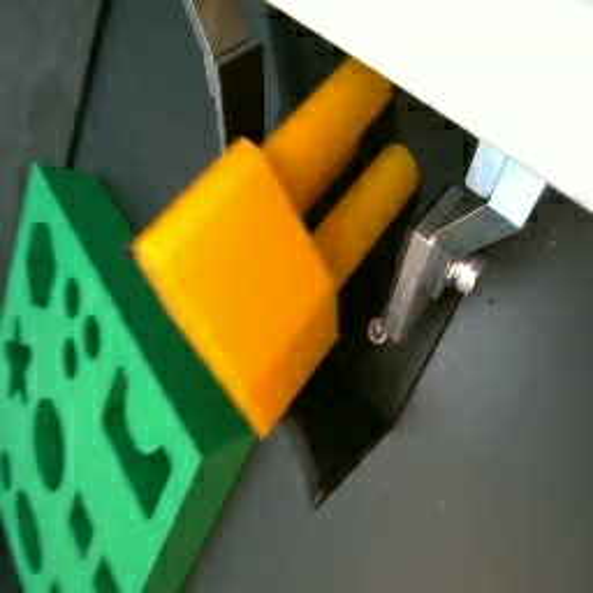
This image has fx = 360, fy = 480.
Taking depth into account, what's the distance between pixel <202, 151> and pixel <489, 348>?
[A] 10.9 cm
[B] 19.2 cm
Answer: B
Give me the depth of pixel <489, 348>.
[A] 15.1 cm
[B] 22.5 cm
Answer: A
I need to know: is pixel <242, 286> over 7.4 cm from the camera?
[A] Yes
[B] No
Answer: A
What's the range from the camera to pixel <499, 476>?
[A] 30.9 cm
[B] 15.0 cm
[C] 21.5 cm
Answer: B
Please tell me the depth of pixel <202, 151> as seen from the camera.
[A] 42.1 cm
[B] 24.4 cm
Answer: B
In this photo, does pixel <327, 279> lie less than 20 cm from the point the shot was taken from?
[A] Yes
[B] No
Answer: A
